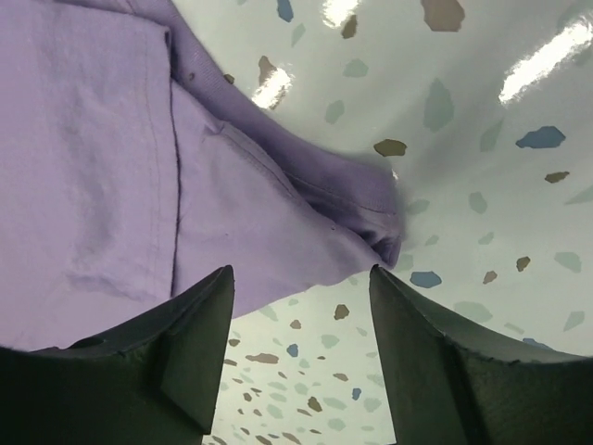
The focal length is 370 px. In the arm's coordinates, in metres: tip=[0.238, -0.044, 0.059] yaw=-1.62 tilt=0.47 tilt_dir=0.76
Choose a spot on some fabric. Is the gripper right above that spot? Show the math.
Fabric: at (146, 178)
Going straight down, the gripper lands at: (324, 232)
Error right in the picture ≈ -0.110 m
Error up in the picture ≈ 0.008 m
Picture right, in the arm's axes = (cos(yaw), sin(yaw)) = (cos(-1.62), sin(-1.62)) = (-0.049, -0.999)
Picture up, in the arm's axes = (-sin(yaw), cos(yaw)) = (0.999, -0.049)
Move = error right × picture right + error up × picture up = -0.110 × (-0.049, -0.999) + 0.008 × (0.999, -0.049) = (0.013, 0.109) m
Goal = tip + move = (0.238, -0.044) + (0.013, 0.109) = (0.251, 0.065) m
Length of the move = √(0.013² + 0.109²) = 0.110 m
Lined up (within 0.02 m)? 0.110 ≥ 0.02, so no
